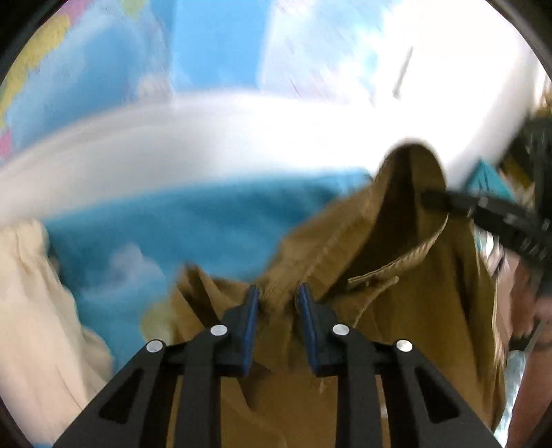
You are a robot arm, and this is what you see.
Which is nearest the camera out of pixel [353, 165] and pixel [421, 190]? pixel [421, 190]
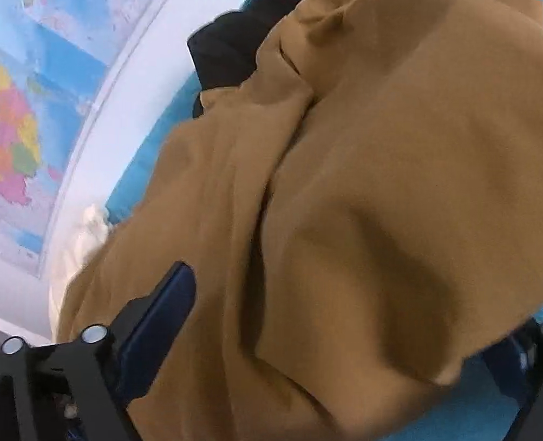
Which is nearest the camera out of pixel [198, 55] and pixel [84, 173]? pixel [198, 55]
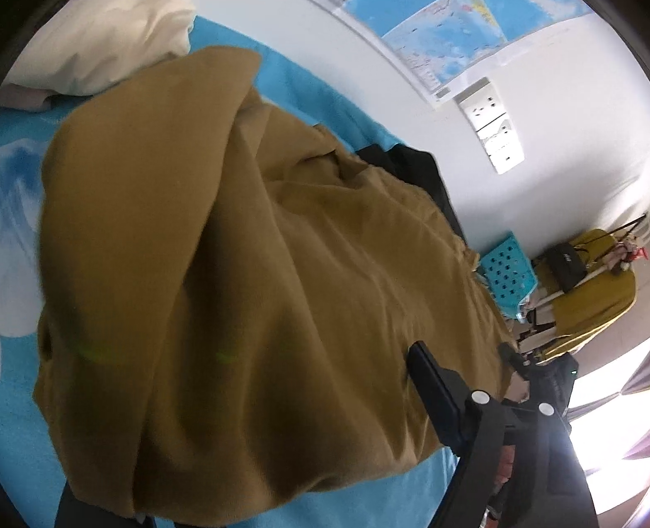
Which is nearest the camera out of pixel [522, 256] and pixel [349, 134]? pixel [349, 134]
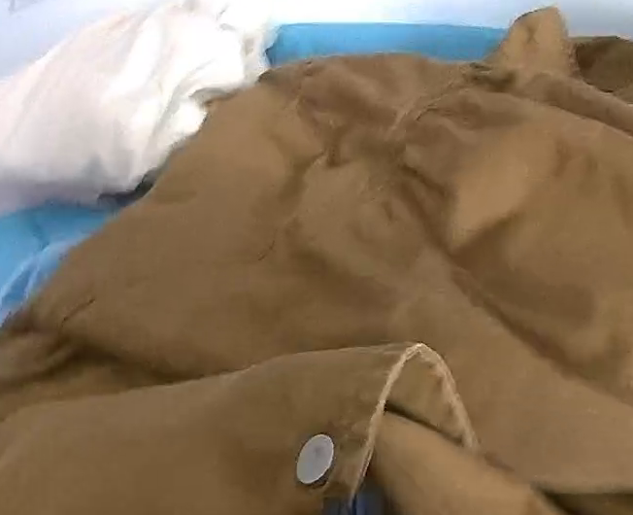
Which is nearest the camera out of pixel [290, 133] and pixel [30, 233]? pixel [290, 133]
